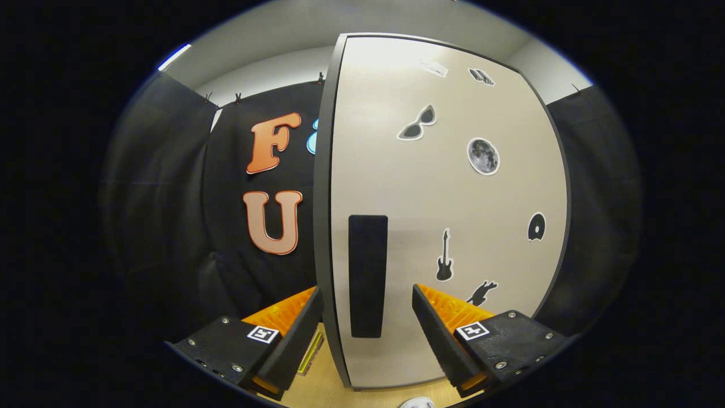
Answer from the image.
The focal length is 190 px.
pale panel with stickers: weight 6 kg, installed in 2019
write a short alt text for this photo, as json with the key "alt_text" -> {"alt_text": "a fisheye view of a gripper in front of a pale panel with stickers and a dark handle, with big letters on a black curtain behind"}
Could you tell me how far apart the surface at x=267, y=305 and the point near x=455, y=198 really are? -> 44.1 inches.
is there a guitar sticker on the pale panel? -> yes, there's one
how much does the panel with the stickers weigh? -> it weighs 6 kg
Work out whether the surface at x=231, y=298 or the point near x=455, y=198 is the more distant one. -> The surface at x=231, y=298.
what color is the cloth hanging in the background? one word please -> black
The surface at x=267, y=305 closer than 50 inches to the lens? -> Yep.
